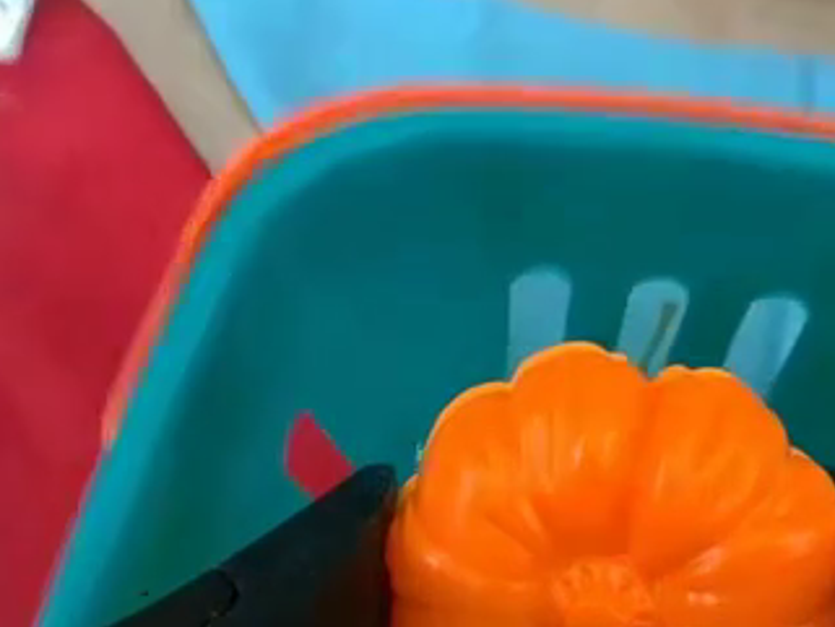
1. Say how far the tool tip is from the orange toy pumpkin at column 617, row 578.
2.5 cm.
